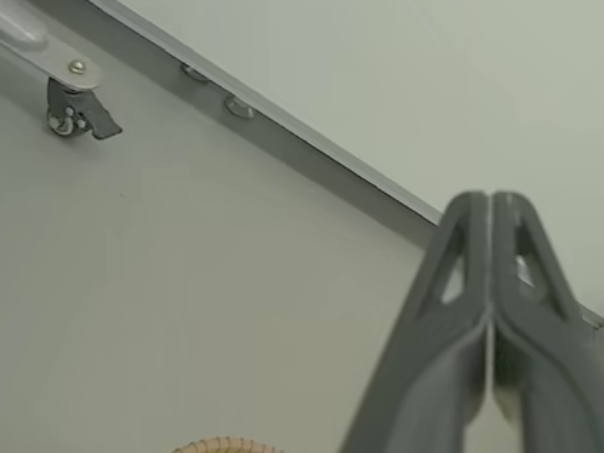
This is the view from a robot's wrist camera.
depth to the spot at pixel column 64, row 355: 24.7 in
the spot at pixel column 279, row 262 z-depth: 31.4 in
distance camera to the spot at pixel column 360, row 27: 29.2 in
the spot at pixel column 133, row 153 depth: 31.1 in
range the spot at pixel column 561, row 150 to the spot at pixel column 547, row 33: 5.9 in
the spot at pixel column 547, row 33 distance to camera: 27.4 in
